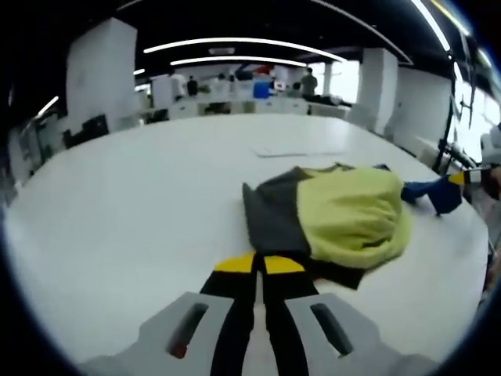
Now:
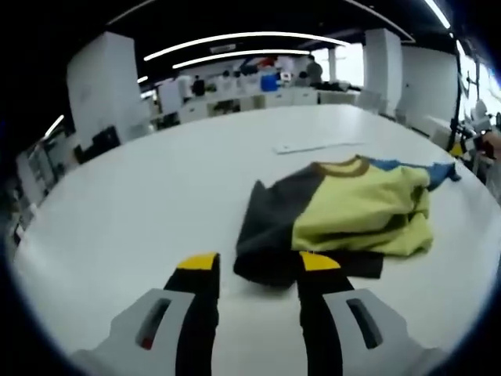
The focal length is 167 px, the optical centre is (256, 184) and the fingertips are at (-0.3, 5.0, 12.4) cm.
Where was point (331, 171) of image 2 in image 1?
[313, 176]
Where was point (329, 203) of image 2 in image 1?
[315, 206]
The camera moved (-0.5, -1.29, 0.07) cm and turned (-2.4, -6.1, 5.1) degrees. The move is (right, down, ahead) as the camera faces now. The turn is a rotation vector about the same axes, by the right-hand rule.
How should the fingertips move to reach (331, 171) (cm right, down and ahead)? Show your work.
In image 1: (313, 176)
Lens distortion: small
Corrected for the turn = (313, 176) rotated by (2.4, 6.1, -5.1) degrees = (333, 162)
Disparity in y = 162 − 171 = -9 px, too small to triangulate
Depth ≈ 28.8 cm
Right of the camera ≈ 14.0 cm
Down from the camera ≈ -2.4 cm
From the fingertips = (right, down, depth) − fingertips = (14.0, -2.4, 28.8) − (-0.3, 5.0, 12.4) = (14.3, -7.4, 16.4) cm
Between the fingers? no
